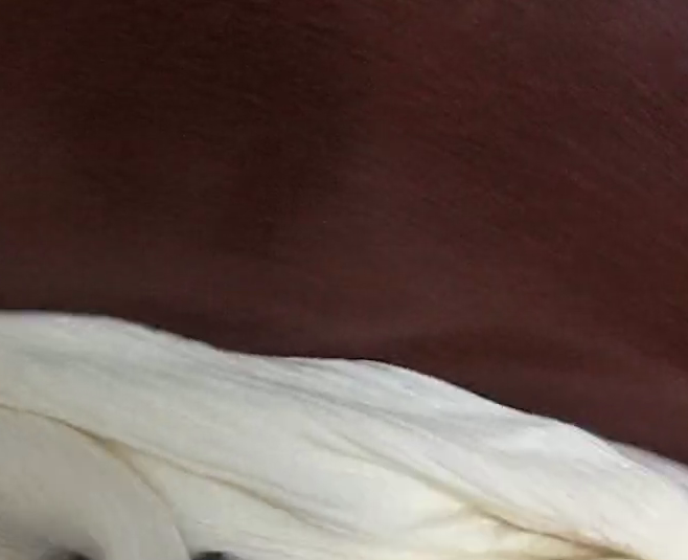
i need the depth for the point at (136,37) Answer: The camera is 8.2cm from the point at (136,37).
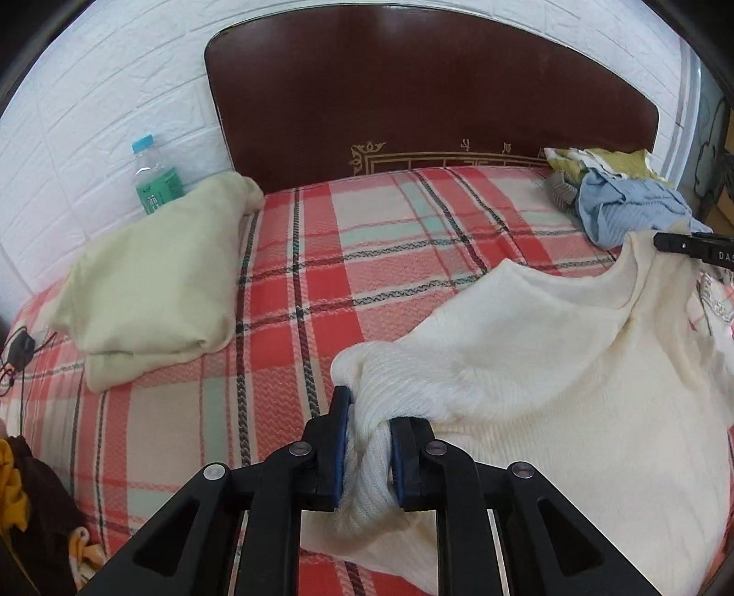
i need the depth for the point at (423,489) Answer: The camera is 6.6cm from the point at (423,489).
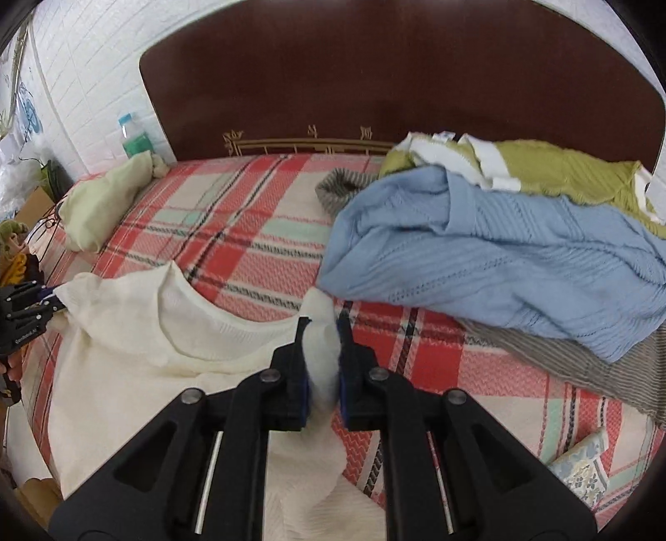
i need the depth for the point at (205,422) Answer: The camera is 6.0cm from the point at (205,422).
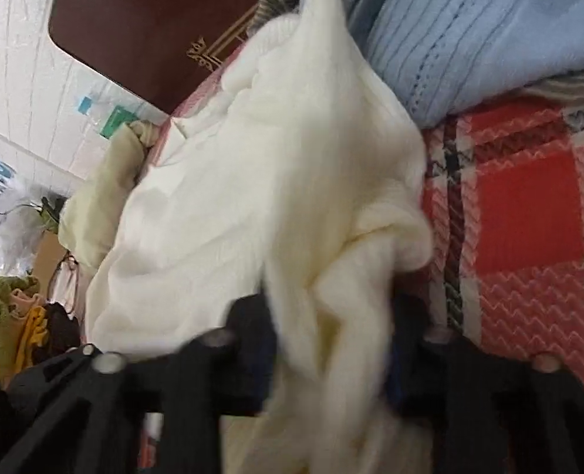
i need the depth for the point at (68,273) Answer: The camera is 91.1cm from the point at (68,273).
